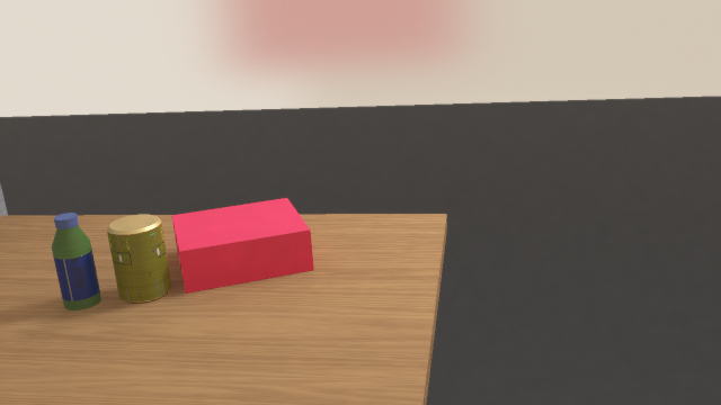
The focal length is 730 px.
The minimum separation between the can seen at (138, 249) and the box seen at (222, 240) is 0.7in.
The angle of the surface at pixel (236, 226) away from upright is 90 deg.
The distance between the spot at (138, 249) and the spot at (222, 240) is 4.7in.
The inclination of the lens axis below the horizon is 19 deg.
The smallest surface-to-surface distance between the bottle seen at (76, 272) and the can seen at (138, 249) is 1.0in.
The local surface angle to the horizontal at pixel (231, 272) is 90 deg.
